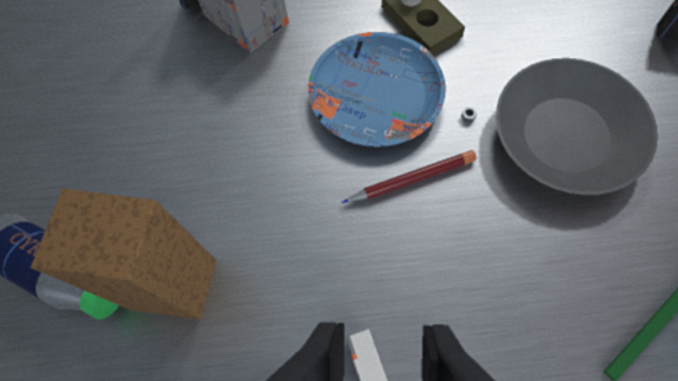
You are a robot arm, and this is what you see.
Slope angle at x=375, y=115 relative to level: 0°
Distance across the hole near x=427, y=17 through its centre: 2 centimetres
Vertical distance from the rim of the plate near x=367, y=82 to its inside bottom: 1 centimetre
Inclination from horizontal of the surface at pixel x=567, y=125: 0°
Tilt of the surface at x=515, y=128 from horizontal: 33°
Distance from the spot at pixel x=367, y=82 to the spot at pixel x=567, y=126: 20 centimetres
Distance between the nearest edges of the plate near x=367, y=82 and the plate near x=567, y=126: 5 centimetres
